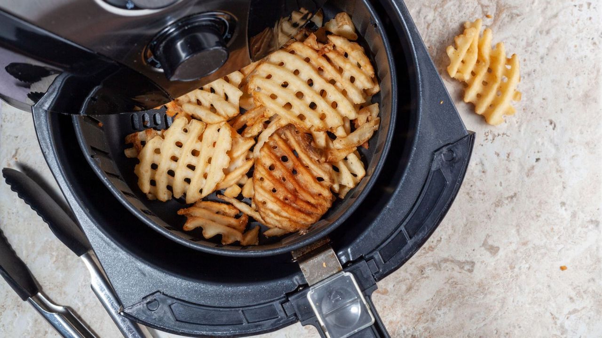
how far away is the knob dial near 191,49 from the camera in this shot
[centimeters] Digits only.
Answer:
35.2
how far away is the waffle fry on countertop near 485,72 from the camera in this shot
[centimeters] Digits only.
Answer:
52.4
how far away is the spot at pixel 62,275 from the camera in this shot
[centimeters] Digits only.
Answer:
56.0
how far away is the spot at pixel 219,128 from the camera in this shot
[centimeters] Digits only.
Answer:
46.3
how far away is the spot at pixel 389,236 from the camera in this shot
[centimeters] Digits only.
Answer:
44.8
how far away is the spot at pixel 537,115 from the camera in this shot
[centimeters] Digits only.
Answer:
55.5
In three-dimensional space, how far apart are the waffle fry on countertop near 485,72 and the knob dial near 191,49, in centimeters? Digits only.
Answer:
25.9
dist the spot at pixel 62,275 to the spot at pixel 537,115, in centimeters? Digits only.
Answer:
40.0
